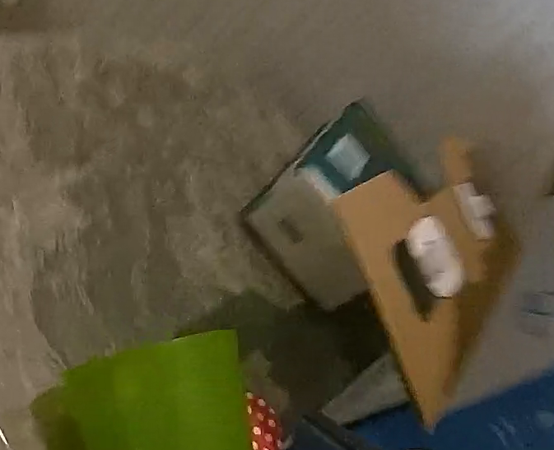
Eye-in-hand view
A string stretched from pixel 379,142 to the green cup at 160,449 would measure 13.0 inches.
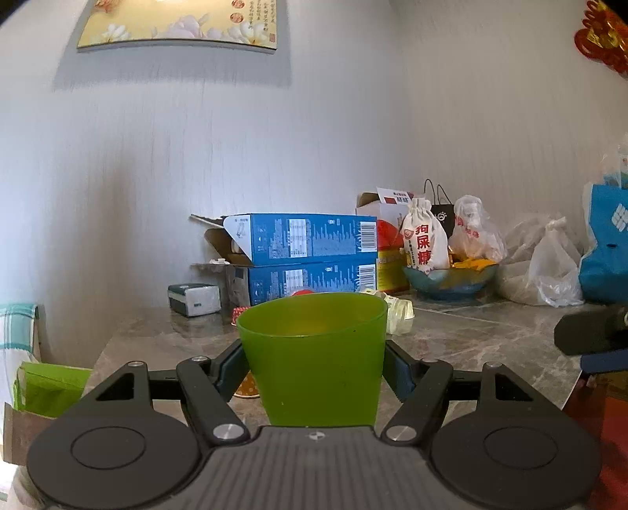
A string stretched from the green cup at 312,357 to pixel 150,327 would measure 20.5 inches.
